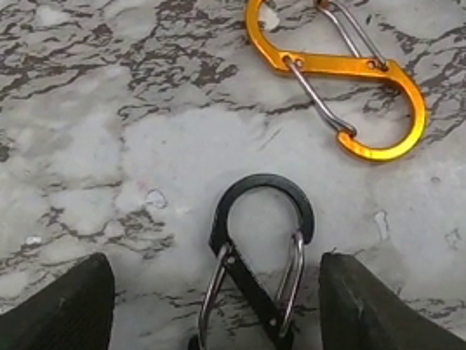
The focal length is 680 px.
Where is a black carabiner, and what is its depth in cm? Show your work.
Position in the image: (275, 316)
Endpoints: (211, 283), (293, 299)
Size in the image = √((293 - 211)² + (299 - 283)²) = 84 px
Actual size ≈ 1.9 cm
Depth = focal length × actual size / size in the image = 680 × 1.9 / 84 = 15.4 cm
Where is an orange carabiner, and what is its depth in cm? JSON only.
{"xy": [299, 63], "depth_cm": 15.6}
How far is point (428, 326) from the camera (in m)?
0.099
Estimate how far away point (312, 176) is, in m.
0.158
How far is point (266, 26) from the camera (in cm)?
16.1
